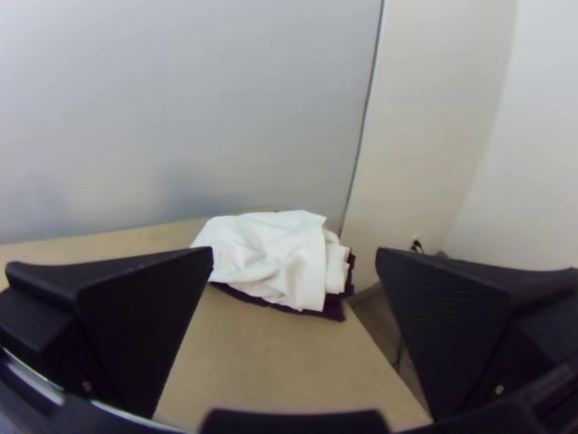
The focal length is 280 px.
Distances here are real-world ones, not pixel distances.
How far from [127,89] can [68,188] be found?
0.270m

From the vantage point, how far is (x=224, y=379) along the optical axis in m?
0.338

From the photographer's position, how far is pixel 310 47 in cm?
54.8

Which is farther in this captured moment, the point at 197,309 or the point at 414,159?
the point at 414,159

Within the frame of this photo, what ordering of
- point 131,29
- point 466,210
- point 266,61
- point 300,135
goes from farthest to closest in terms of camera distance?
point 466,210, point 300,135, point 266,61, point 131,29

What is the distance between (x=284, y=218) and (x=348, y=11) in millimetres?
518

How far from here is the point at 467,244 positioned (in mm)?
1418

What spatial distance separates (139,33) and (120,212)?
0.408m

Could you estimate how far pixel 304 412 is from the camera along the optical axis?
1.010 feet

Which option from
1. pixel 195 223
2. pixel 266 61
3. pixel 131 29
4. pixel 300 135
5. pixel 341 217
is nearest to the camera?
pixel 131 29

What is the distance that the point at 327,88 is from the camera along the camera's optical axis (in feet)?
2.075

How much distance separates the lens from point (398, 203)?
1.063 m

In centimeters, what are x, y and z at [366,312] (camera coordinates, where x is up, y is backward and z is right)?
(-55.4, -147.5, 43.5)

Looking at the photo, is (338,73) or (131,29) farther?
(338,73)

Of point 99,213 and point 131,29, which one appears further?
point 99,213

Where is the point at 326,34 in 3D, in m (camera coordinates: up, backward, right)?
(0.424, -0.542, 0.087)

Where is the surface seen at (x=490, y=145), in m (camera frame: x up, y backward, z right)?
(0.351, -1.148, 1.081)

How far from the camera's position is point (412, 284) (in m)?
0.081

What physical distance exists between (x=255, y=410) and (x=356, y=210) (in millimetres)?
772

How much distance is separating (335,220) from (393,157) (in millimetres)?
299

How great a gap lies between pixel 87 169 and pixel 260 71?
44.6 cm

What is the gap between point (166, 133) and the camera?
0.533 metres

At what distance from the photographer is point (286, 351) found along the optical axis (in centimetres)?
38.7
